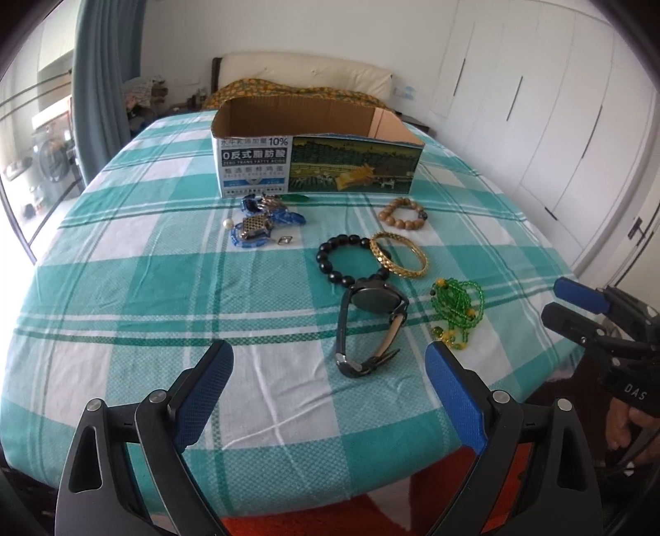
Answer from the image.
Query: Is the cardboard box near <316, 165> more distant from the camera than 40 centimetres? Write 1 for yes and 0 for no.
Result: 0
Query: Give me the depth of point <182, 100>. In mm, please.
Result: Close to 1755 millimetres.
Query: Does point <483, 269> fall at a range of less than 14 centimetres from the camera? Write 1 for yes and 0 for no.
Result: 0
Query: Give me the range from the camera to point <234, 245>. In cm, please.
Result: It's 23.9 centimetres away.
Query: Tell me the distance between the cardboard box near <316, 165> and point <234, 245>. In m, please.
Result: Somewhere around 0.142 metres.
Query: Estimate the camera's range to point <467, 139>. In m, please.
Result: 2.000 metres, roughly.
